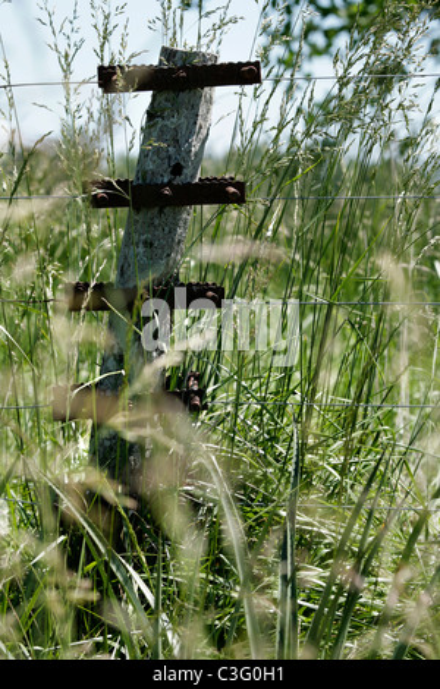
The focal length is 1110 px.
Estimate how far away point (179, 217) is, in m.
2.49
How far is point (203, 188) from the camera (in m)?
2.44
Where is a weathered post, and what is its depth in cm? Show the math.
Position in the image: (151, 241)
Edge pixels: (107, 474), (191, 52)
Size in the image = √((191 − 107)² + (474 − 52)²) = 430 px
Actual size ≈ 96.0 cm
Depth = focal length × actual size / size in the image = 1110 × 96.0 / 430 = 247.8 cm
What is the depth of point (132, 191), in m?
2.44
